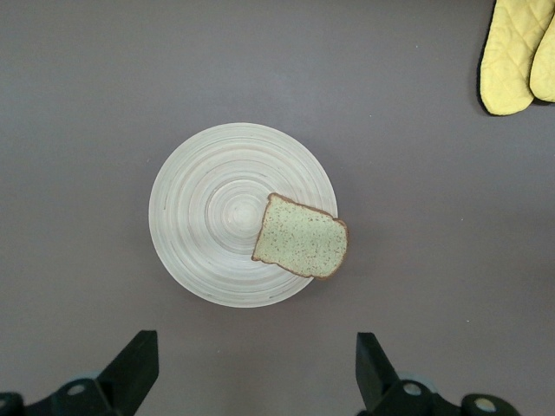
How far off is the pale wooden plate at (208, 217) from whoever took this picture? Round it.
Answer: Roughly 56 cm.
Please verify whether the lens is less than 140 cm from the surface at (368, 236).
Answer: yes
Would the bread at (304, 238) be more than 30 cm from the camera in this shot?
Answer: yes
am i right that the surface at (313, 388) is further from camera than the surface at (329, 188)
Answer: yes
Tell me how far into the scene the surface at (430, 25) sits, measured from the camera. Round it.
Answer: It's roughly 52 cm from the lens.
